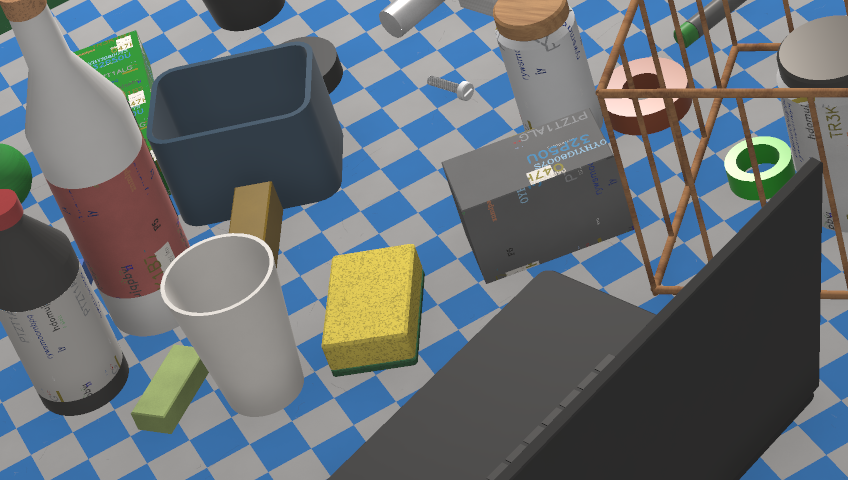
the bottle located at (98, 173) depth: 181 cm
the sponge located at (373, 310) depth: 182 cm
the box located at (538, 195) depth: 182 cm
